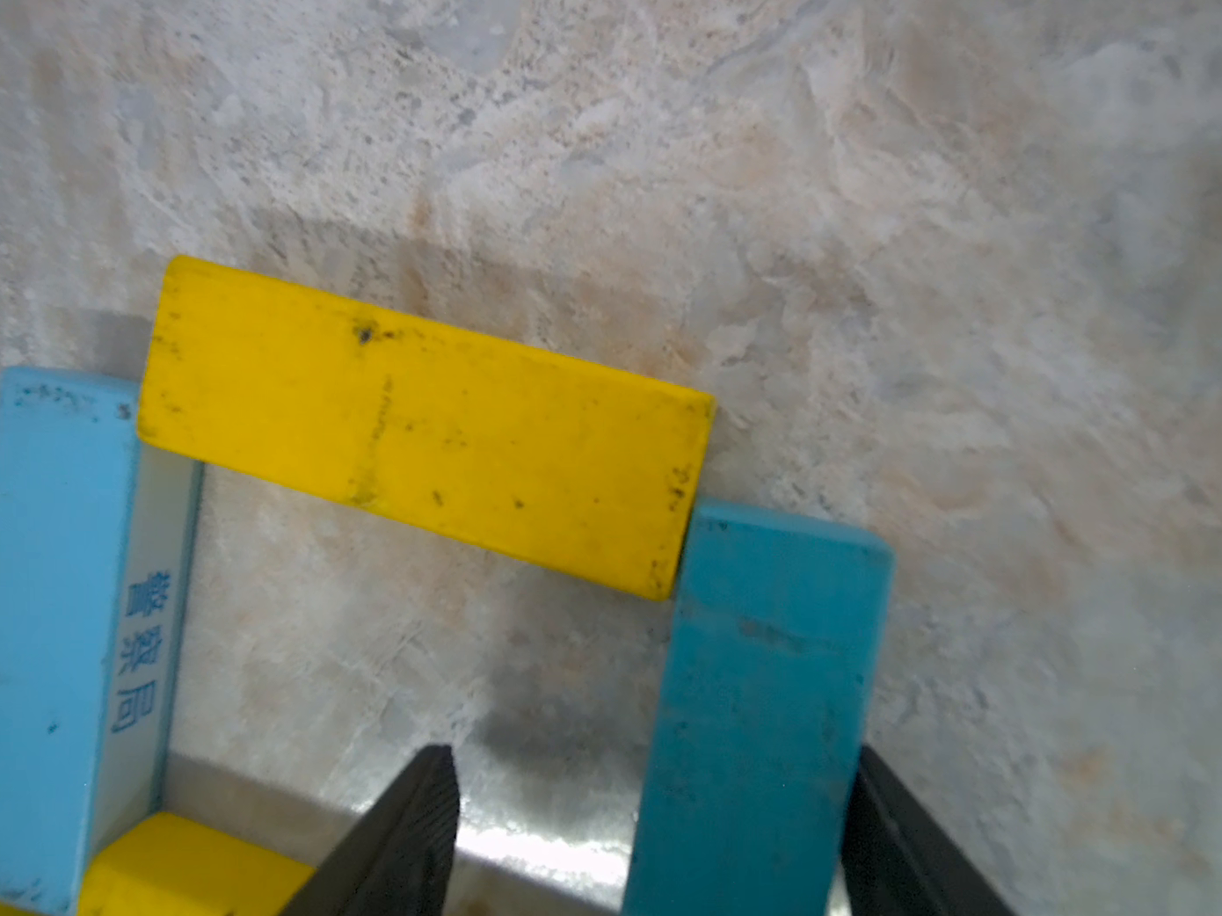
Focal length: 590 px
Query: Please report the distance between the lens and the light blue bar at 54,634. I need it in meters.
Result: Looks like 0.101 meters.
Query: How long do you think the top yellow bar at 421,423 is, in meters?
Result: It's about 0.091 meters long.
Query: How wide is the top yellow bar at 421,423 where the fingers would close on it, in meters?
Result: Somewhere near 0.029 meters.
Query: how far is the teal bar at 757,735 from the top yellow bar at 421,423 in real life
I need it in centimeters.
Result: About 6.6 centimeters.
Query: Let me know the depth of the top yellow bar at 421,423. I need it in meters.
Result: Roughly 0.091 meters from the viewpoint.
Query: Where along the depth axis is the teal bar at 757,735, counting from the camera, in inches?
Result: The teal bar at 757,735 sits about 3.4 inches away.
